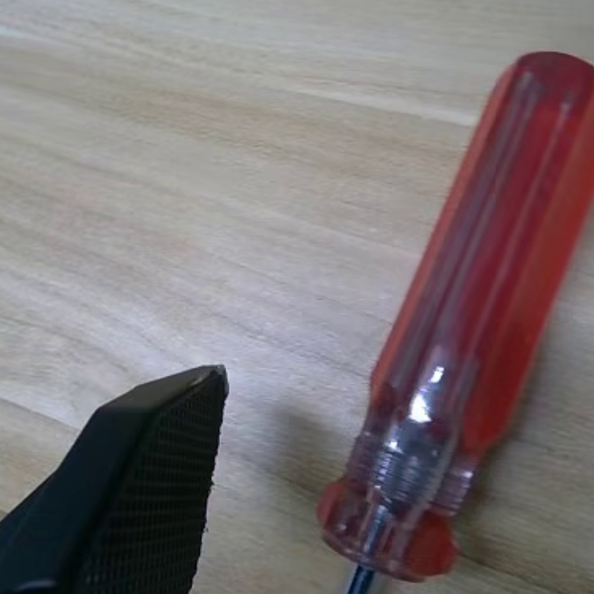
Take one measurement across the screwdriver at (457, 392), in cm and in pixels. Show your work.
Real span ≈ 2.3 cm
Opposite edges: (378, 360), (511, 414)
Apparent span = √((511 - 378)² + (414 - 360)²) = 144 px
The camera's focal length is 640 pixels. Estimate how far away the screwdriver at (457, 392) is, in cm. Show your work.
Depth = focal length · real span / apparent span = 640 · 2.3 / 144 = 10.2 cm
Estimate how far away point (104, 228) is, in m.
0.142
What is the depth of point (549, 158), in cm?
10.1
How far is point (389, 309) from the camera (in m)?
0.121
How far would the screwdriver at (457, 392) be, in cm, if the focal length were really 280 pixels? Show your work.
Depth = focal length · real span / apparent span = 280 · 2.3 / 144 = 4.5 cm
